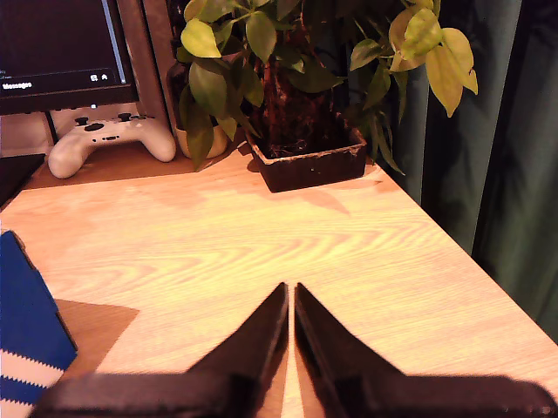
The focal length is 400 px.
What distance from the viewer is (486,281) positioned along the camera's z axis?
0.32 meters

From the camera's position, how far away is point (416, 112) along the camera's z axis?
21.24 inches

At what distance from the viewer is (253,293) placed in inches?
12.70

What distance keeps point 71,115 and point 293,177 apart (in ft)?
1.10

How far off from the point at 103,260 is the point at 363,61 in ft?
1.01

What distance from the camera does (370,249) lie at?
360 mm

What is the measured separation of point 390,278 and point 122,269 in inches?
9.21

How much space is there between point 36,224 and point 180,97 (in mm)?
211

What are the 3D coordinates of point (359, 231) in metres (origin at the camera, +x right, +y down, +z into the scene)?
(0.073, 0.022, 0.384)

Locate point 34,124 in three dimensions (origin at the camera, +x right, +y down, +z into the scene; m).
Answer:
(-0.349, -0.118, 0.558)

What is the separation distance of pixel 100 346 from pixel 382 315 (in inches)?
8.10

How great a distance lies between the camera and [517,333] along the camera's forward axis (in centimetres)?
27.4

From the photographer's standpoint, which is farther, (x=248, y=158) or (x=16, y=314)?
(x=248, y=158)

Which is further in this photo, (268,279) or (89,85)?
(89,85)

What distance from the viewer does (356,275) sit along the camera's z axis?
0.33 m

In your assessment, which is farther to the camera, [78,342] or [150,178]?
[150,178]

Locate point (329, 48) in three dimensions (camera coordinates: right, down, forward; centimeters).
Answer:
(6.3, -22.7, 56.0)

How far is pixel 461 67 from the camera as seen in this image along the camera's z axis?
1.069 feet

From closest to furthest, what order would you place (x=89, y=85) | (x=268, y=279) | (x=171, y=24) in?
(x=268, y=279)
(x=89, y=85)
(x=171, y=24)

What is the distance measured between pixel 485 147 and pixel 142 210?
489mm

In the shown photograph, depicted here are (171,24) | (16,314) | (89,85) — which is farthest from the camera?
(171,24)

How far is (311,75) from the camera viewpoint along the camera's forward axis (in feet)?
1.39

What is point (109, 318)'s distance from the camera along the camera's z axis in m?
0.31
